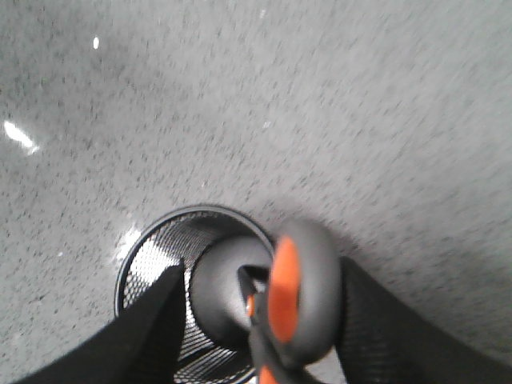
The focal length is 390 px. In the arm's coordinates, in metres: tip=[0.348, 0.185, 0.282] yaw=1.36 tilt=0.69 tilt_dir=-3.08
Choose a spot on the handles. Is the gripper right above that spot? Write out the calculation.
Handles: at (309, 280)
Going straight down, the gripper lands at: (264, 290)
Gap right in the image ≈ 0.015 m
Gap up in the image ≈ 0.001 m
Image right, in the arm's axes = (cos(yaw), sin(yaw)) = (cos(1.36), sin(1.36)) = (0.209, 0.978)
Image up, in the arm's axes = (-sin(yaw), cos(yaw)) = (-0.978, 0.209)
Move = gap right × image right + gap up × image up = 0.015 × (0.209, 0.978) + 0.001 × (-0.978, 0.209) = (0.002, 0.015) m
Target = tip + move = (0.348, 0.185) + (0.002, 0.015) = (0.350, 0.200) m
Distance to move = √(0.002² + 0.015²) = 0.015 m
Lined up (within 0.02 m)? 0.015 < 0.02, so yes
